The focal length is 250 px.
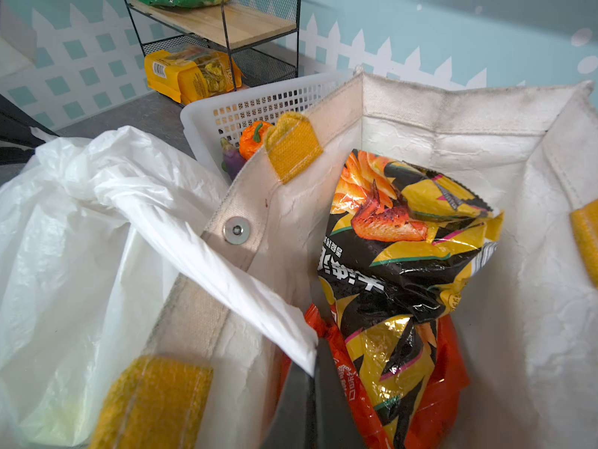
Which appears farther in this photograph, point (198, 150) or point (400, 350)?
point (198, 150)

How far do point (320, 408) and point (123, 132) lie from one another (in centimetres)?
15.6

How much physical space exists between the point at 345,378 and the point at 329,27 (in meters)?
0.603

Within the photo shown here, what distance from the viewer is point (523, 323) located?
13.9 centimetres

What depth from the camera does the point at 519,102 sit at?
15.1cm

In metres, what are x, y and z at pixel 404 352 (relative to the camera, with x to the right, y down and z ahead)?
(0.068, 0.076, 0.160)

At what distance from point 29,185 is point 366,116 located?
21.9cm

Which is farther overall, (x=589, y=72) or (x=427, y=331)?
(x=589, y=72)

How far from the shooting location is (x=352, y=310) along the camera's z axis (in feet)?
0.622

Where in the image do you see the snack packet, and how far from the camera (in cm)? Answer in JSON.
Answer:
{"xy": [409, 240], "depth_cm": 17.0}

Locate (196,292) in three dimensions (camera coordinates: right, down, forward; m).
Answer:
(-0.037, 0.023, 0.096)

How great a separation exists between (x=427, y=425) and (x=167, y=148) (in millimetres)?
235

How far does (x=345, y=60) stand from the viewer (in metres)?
0.535

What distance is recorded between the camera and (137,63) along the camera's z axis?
630 millimetres

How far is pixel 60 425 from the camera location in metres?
0.166

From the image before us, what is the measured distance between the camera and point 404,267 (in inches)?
6.46

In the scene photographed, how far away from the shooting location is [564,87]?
0.448 feet

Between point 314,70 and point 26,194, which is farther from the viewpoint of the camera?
point 314,70
